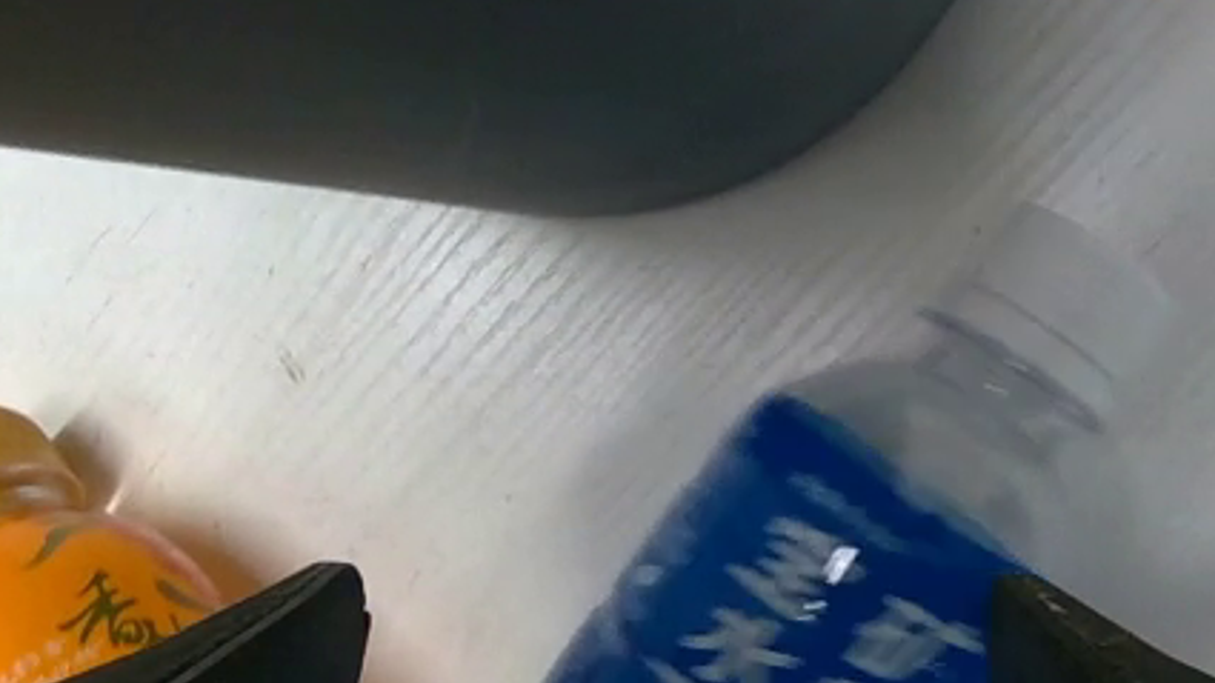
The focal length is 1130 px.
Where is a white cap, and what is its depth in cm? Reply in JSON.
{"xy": [1056, 295], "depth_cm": 20.0}
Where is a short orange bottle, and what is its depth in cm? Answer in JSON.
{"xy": [15, 587], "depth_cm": 18.7}
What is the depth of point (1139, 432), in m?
0.200
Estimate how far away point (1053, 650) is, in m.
0.120
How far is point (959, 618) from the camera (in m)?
0.152
